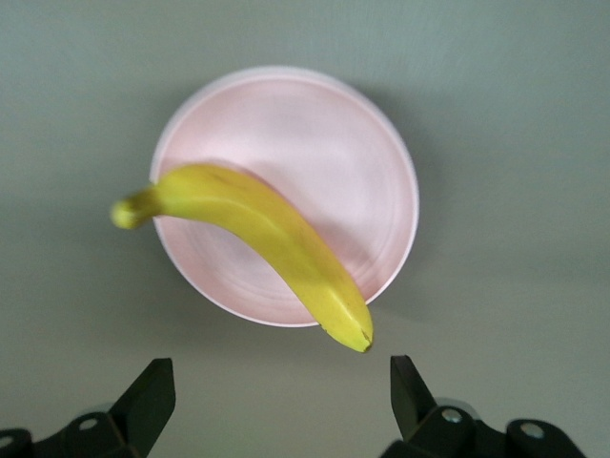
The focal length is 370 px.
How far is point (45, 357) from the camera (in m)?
0.39
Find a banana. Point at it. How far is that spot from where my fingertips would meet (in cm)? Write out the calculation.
Where the fingertips would meet: at (282, 365), depth ≈ 16.4 cm
Banana: at (225, 197), depth ≈ 23.9 cm
Ahead = object depth − fingertip depth = 23.9 − 16.4 = 7.5 cm
Right of the fingertips ≈ -4.2 cm
Down from the fingertips ≈ -8.1 cm
Total distance = √(ahead² + right² + down²) = √(7.5² + (-4.2)² + (-8.1)²) = 11.8 cm
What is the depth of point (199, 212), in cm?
24.1
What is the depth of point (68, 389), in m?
0.40
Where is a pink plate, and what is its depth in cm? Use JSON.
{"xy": [291, 126], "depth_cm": 26.4}
